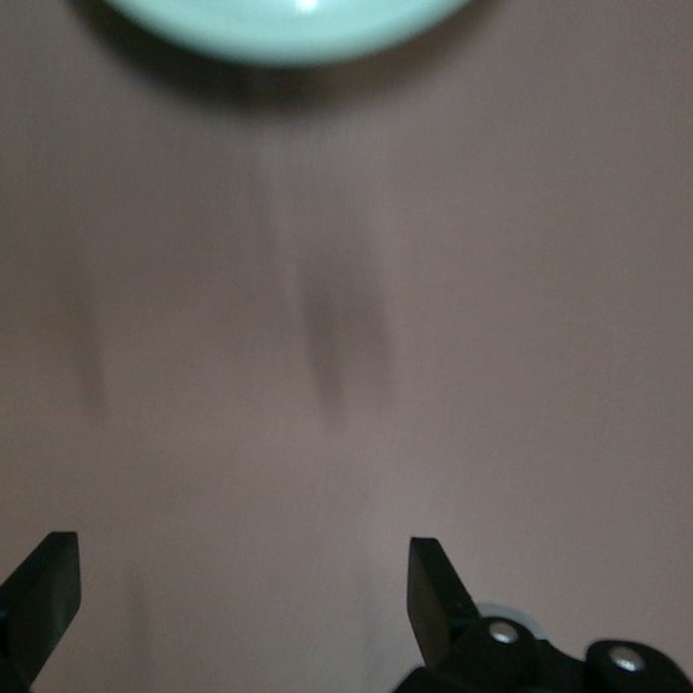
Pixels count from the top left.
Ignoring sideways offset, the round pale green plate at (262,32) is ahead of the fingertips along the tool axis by 4.7 cm.
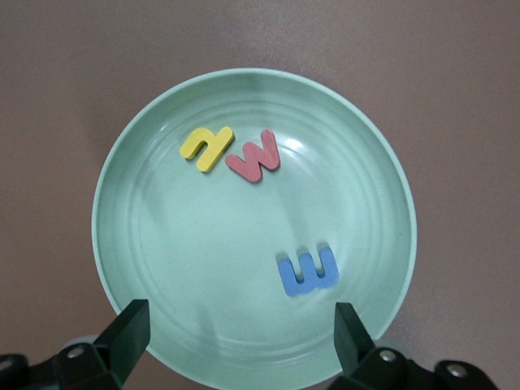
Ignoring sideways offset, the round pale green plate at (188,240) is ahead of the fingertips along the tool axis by 5.6 cm.
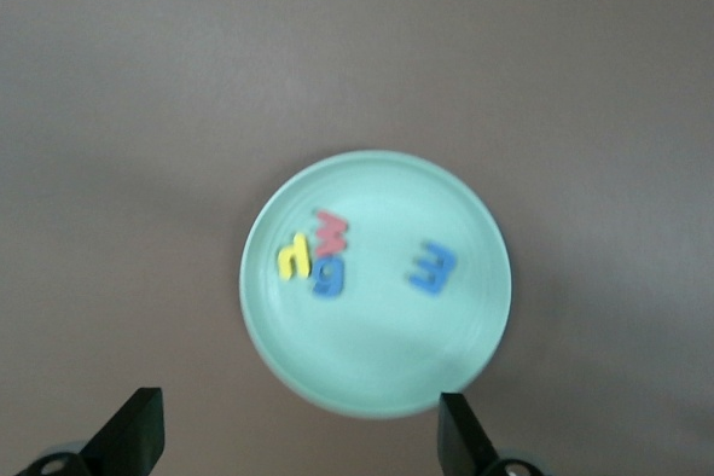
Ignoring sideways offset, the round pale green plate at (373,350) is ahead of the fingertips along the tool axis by 20.7 cm.
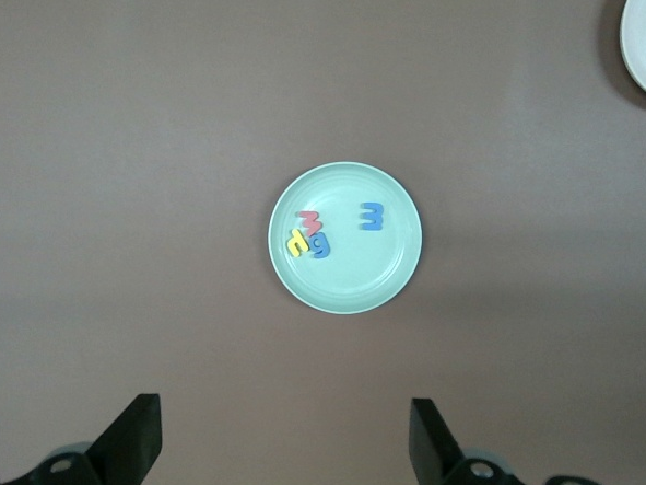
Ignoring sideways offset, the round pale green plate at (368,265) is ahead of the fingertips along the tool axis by 41.7 cm.
